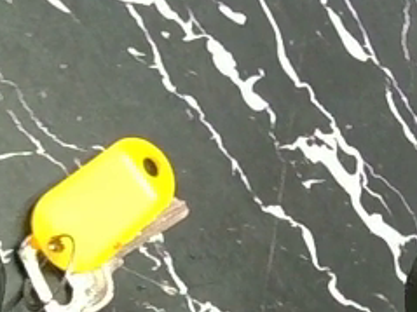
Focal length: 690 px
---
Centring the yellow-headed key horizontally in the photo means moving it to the right.
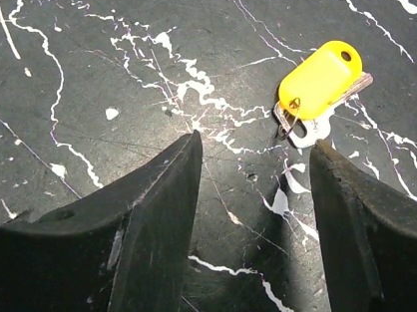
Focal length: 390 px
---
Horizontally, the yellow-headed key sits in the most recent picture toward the right.
